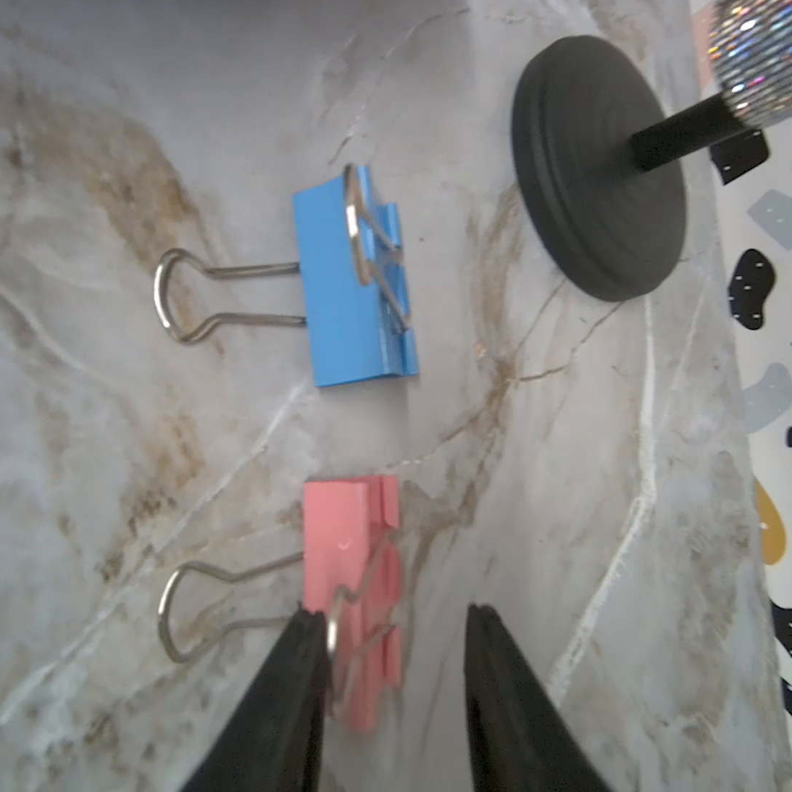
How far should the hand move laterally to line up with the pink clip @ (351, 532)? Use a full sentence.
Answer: The lateral offset of the pink clip @ (351, 532) from the gripper fingertips is 1.2 cm to the left.
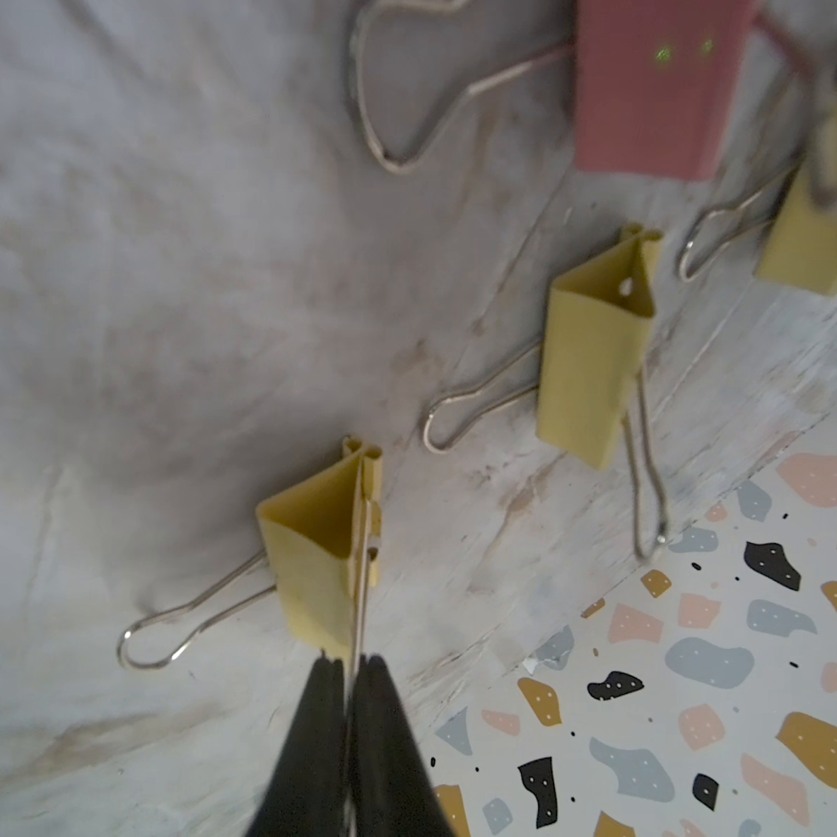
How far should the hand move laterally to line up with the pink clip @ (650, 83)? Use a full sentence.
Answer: The lateral offset of the pink clip @ (650, 83) from the gripper fingertips is 4.1 cm to the right.
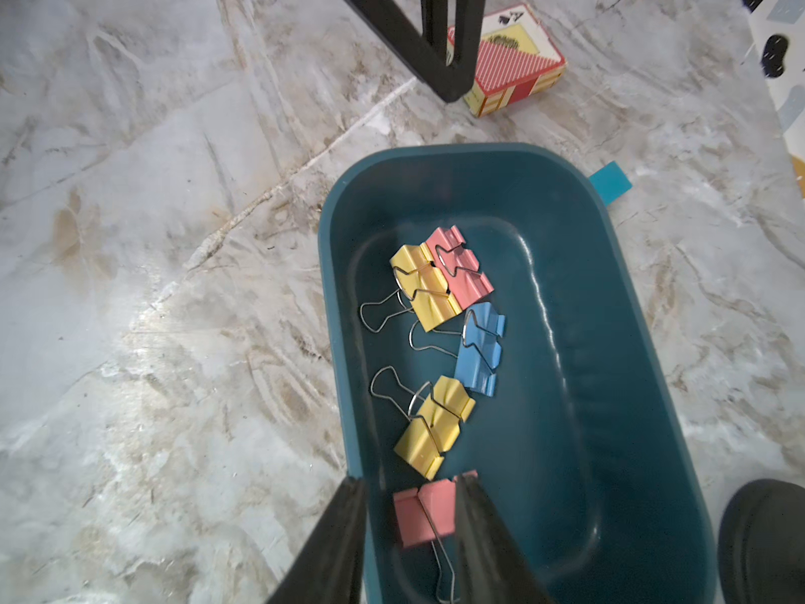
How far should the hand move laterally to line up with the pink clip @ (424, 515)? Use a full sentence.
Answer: The lateral offset of the pink clip @ (424, 515) from the gripper fingertips is 0.6 cm to the right.
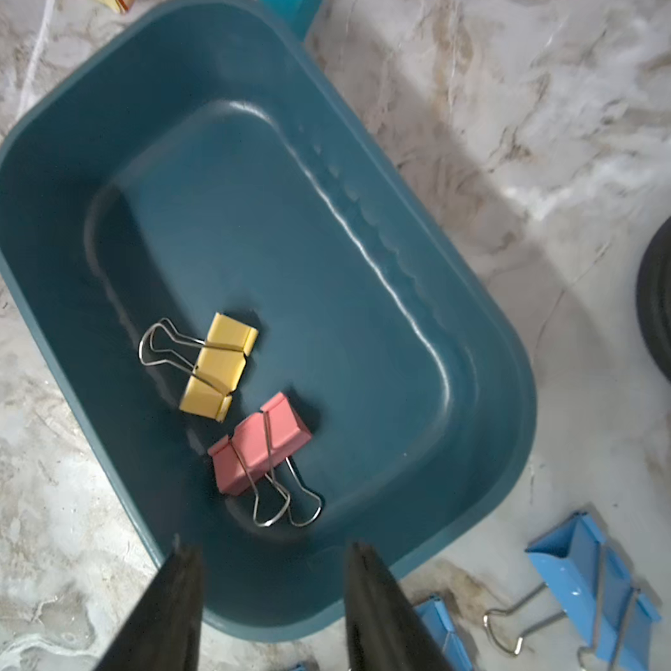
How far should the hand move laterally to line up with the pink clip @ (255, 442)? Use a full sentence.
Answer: The lateral offset of the pink clip @ (255, 442) from the gripper fingertips is 1.1 cm to the left.
